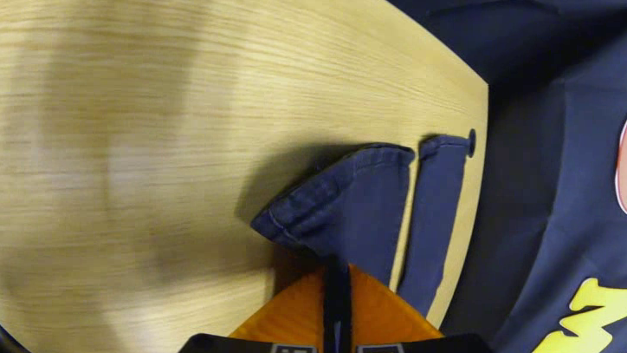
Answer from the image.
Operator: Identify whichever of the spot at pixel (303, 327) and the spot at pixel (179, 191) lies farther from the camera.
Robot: The spot at pixel (179, 191).
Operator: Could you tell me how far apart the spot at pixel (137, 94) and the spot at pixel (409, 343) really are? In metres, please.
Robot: 0.150 meters.
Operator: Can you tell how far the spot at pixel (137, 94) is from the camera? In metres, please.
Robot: 0.100 meters.
